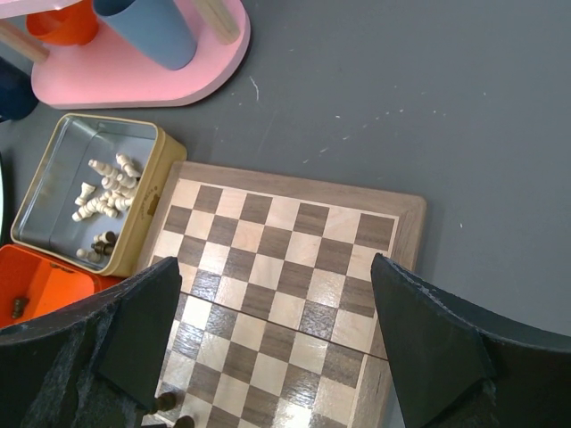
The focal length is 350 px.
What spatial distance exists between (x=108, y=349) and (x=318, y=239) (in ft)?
0.849

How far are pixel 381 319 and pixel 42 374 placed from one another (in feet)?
0.358

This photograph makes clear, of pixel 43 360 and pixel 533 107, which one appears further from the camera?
pixel 533 107

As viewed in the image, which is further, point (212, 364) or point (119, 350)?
point (212, 364)

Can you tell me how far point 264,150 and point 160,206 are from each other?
13.9 centimetres

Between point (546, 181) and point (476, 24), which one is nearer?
point (546, 181)

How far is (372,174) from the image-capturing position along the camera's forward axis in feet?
1.174

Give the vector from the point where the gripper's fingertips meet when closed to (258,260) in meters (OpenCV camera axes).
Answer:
(-0.023, 0.023, 0.198)

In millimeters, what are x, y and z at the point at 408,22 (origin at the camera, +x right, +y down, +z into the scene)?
(139, -220, 392)

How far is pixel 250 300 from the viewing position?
338mm

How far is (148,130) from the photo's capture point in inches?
17.24

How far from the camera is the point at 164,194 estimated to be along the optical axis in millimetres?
411

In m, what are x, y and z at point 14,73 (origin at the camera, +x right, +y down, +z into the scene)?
(-0.438, -0.232, 0.559)

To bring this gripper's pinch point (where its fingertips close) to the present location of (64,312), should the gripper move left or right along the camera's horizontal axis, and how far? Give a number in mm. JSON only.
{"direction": "left", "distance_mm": 52}

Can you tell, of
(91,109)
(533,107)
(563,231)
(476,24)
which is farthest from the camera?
(91,109)

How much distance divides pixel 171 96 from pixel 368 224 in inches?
11.89

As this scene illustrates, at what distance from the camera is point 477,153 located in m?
0.328

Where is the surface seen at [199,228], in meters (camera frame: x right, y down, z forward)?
(-0.094, 0.013, 0.381)

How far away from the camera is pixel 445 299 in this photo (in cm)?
9.7

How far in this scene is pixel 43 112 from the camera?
579mm

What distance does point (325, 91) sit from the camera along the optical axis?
40.5 cm

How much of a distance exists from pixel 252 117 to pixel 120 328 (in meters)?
0.370

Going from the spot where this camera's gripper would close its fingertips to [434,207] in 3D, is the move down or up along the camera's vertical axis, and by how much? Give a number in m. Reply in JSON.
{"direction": "up", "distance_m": 0.029}

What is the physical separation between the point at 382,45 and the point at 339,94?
74 mm

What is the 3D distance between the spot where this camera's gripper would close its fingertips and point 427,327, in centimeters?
7.1

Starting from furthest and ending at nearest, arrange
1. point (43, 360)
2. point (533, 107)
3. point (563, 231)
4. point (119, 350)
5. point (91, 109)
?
point (91, 109)
point (533, 107)
point (563, 231)
point (119, 350)
point (43, 360)

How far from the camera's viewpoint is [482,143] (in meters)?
0.329
